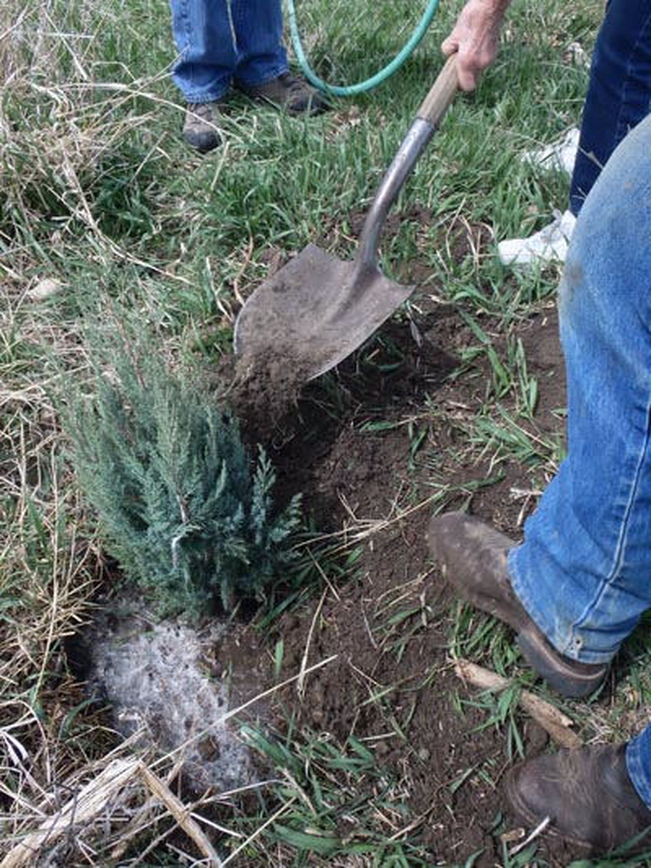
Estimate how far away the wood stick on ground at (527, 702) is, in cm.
177.1
